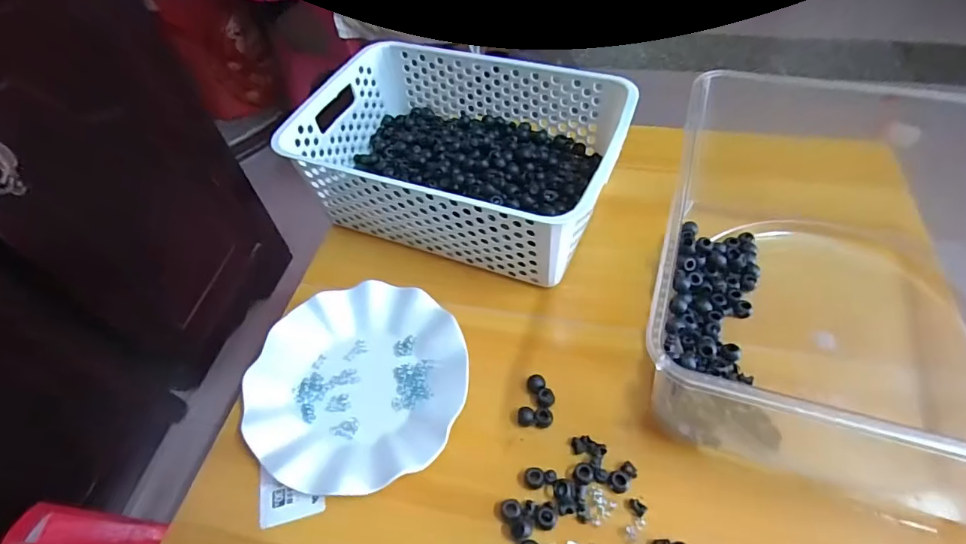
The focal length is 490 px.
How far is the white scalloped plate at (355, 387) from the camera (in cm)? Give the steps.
Endpoints: (241, 387), (468, 387)
Physical size: about 19.3 cm
Size in pixels = 468 - 241 = 227 px
Depth = focal length * physical size / size in pixels = 490 * 19.3 / 227 = 41.7 cm
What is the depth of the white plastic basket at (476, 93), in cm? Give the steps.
Endpoints: (282, 123), (591, 218)
Physical size: about 33.4 cm
Size in pixels = sqrt((591 - 282)^2 + (218 - 123)^2) = 323 px
Depth = focal length * physical size / size in pixels = 490 * 33.4 / 323 = 50.7 cm
